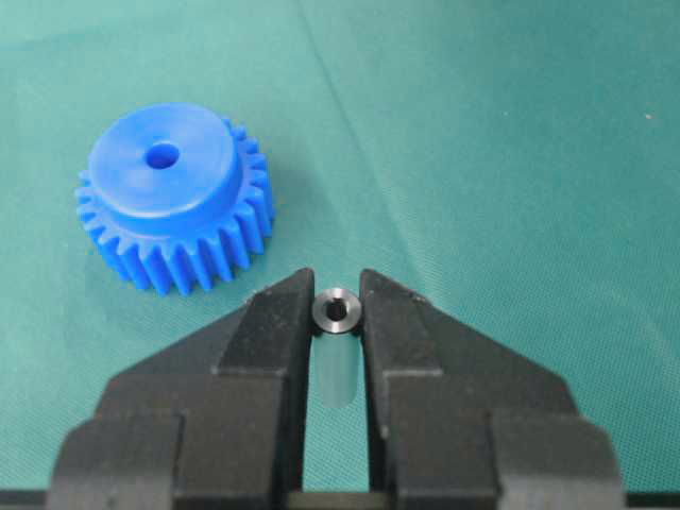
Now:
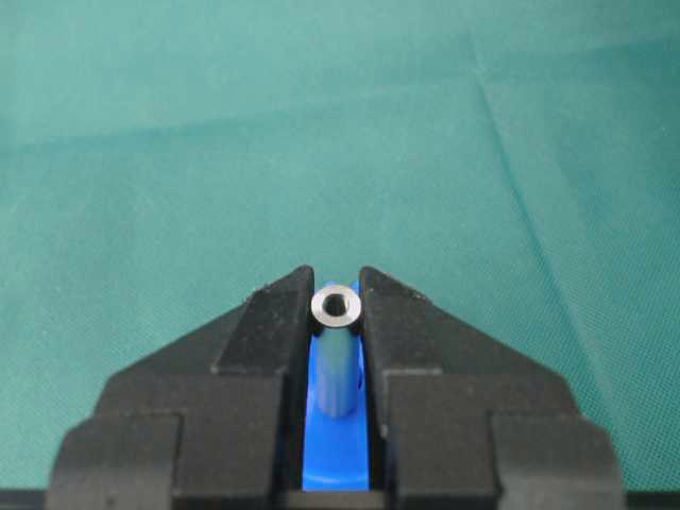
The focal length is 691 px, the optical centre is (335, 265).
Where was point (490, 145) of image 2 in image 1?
[300, 24]
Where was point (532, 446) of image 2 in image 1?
on the gripper
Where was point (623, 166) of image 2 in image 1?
[400, 29]
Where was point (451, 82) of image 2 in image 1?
out of view
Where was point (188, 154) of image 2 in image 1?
[60, 53]
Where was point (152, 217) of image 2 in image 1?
[32, 99]
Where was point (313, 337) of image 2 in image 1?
moved
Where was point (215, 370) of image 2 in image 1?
on the gripper
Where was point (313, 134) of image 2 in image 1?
[161, 30]
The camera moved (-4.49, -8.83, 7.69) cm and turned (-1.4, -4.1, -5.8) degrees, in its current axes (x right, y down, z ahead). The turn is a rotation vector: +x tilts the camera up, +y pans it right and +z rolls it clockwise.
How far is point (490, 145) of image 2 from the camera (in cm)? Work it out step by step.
Match in image 1: (300, 24)
Lens distortion: small
Corrected for the turn = (300, 24) rotated by (1.4, 4.1, 5.8) degrees = (375, 5)
Disparity in y = 5 − 145 = -140 px
Pixels from centre = 5 − 265 = -260 px
Depth = (focal length × move down − pixels from centre × move ahead) / disparity = (691 × (-8.83) − (-260) × 7.69) / (-140) = (-6101.53 − (-1999.4)) / (-140) = -4102.13 / (-140) = 29.3 cm
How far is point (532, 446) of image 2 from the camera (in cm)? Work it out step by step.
Match in image 1: it moves with the camera, so can't triangulate
Depth ≈ 8.0 cm
